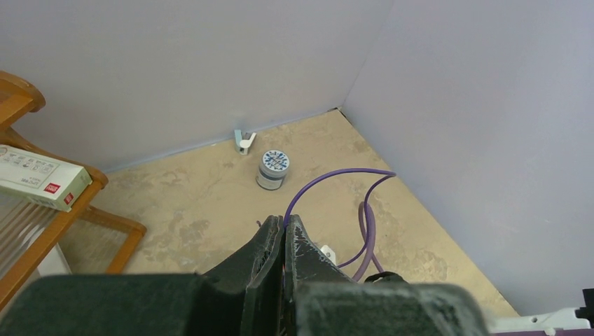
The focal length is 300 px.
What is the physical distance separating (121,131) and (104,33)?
7.67 inches

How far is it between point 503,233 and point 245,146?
623 millimetres

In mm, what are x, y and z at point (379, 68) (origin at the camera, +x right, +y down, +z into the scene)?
(211, -276, 813)

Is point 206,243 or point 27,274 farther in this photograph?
point 206,243

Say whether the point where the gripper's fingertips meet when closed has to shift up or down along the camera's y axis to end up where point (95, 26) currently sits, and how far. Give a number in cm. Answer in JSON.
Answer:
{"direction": "up", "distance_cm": 22.1}

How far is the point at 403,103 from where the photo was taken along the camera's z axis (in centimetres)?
78.5

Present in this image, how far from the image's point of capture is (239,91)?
2.134 feet

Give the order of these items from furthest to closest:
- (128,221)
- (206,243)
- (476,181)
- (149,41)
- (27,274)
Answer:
1. (476,181)
2. (206,243)
3. (128,221)
4. (149,41)
5. (27,274)

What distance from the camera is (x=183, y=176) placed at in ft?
2.12

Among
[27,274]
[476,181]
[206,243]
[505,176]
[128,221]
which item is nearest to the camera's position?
[27,274]

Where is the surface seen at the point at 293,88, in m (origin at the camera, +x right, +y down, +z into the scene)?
(-0.019, -0.205, 0.750)

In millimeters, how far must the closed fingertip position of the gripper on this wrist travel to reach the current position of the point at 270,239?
42

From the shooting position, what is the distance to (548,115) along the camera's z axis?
54.3cm

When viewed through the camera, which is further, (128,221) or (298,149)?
(298,149)

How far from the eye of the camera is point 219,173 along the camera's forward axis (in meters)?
0.68

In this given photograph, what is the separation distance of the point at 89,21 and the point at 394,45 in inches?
25.17

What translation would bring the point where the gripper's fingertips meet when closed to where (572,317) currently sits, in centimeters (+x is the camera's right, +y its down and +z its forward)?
(25.3, 10.8, 12.2)

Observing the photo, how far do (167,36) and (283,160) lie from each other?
12.48 inches

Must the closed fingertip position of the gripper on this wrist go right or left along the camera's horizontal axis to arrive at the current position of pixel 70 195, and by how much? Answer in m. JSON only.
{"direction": "left", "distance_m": 0.289}

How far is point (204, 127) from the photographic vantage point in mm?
677

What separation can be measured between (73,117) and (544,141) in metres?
0.83

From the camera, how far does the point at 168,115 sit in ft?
1.94

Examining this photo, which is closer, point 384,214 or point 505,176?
point 505,176

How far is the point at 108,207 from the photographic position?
0.56 m

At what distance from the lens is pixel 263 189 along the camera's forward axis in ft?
2.24

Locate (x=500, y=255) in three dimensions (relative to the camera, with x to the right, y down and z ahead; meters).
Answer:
(0.463, 0.196, 0.693)

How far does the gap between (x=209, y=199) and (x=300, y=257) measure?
1.885 feet
